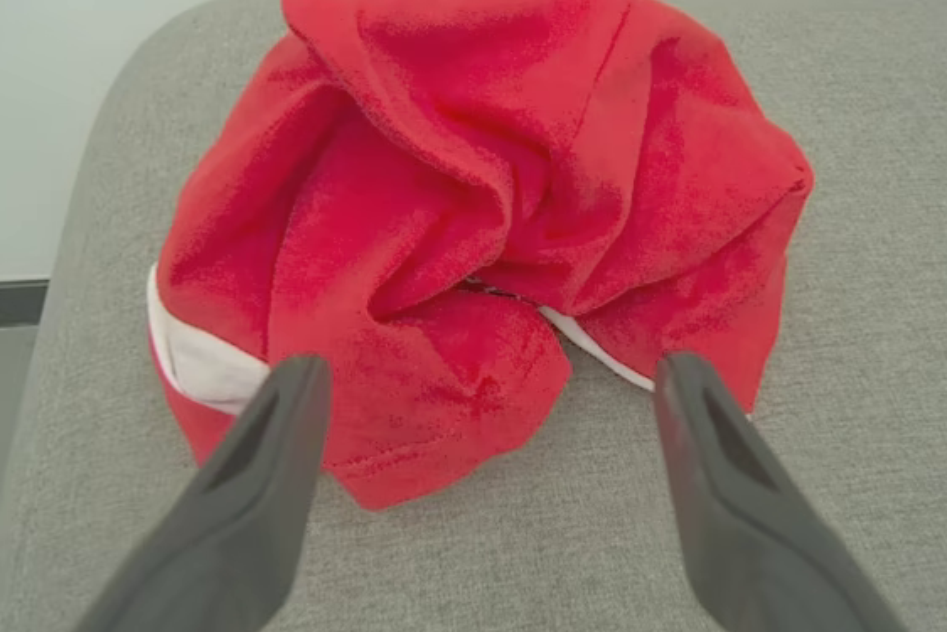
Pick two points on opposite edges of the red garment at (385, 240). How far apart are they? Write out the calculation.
Real span ≈ 13.7 cm
Edges: (160, 260), (803, 205)
Span in pixels = √((803 − 160)² + (260 − 205)²) = 645 px
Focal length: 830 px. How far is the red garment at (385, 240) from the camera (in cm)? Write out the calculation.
Depth = focal length × real span ÷ span in pixels = 830 × 13.7 ÷ 645 = 17.6 cm
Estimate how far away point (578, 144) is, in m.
0.158
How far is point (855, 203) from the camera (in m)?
0.250
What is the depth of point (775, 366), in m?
0.219
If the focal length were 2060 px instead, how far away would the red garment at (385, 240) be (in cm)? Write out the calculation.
Depth = focal length × real span ÷ span in pixels = 2060 × 13.7 ÷ 645 = 43.8 cm
